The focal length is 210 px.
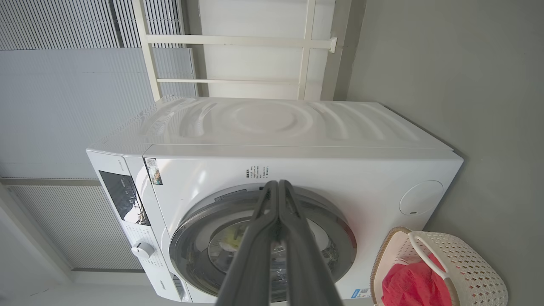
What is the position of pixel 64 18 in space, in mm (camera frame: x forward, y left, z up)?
(954, 1020, 657)

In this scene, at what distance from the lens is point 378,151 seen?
1.464 ft

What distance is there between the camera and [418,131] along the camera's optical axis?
1.772 ft

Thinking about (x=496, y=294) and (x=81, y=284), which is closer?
(x=496, y=294)

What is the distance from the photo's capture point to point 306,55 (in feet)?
3.31

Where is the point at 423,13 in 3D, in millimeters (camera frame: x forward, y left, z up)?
(543, -407, 374)

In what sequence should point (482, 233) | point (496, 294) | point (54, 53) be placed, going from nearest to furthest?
point (496, 294)
point (482, 233)
point (54, 53)

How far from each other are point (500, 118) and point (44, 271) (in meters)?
2.85

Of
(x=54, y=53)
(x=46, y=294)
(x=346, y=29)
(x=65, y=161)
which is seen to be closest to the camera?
(x=346, y=29)

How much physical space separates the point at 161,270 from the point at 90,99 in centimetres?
109.1

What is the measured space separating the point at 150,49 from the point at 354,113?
3.002 feet

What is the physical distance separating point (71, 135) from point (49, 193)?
0.57 meters

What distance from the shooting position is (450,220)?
18.26 inches

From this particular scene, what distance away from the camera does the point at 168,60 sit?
3.481 feet

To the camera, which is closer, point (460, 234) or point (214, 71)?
point (460, 234)

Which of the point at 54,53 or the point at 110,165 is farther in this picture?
the point at 54,53

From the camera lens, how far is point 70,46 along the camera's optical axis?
101.3cm

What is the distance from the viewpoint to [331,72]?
103.2 cm

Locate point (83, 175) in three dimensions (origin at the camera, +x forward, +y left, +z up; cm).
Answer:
(137.0, 128.1, -16.1)

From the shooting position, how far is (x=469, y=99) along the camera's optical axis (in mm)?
420

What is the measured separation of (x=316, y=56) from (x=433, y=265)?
986 millimetres

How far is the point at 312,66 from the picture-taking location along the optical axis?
108.7 cm

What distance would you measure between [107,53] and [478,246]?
1568 mm
